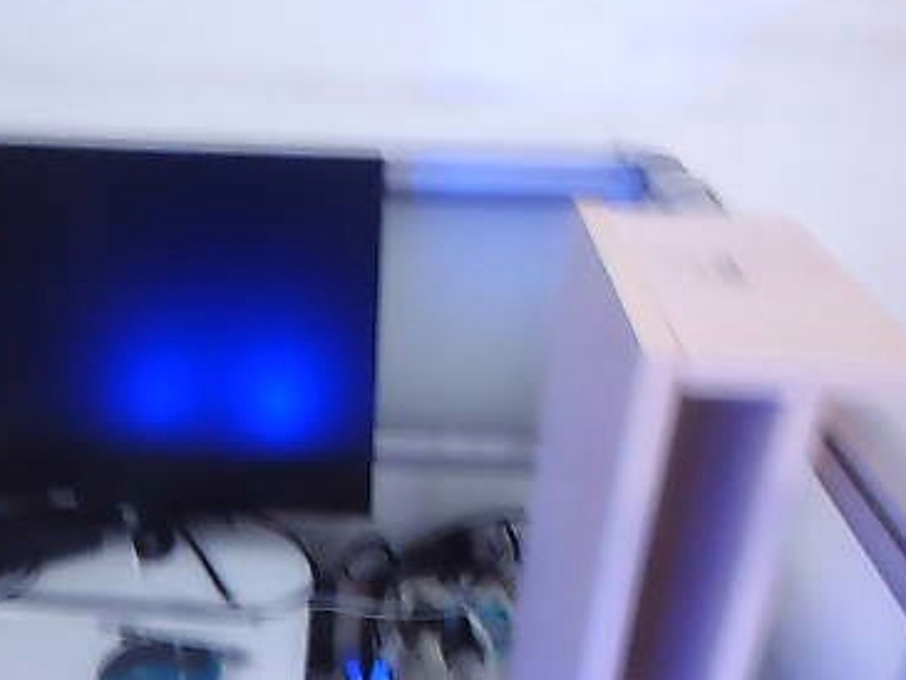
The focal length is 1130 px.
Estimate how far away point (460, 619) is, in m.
1.008
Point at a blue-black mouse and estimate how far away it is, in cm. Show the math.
Location: (145, 668)
Edges: (100, 672), (222, 672)
Size in pixels = 222 − 100 = 122 px
Actual size ≈ 9.5 cm
Depth = focal length × actual size ÷ size in pixels = 1130 × 9.5 ÷ 122 = 88.0 cm
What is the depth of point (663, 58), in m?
0.945
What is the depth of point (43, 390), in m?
0.940
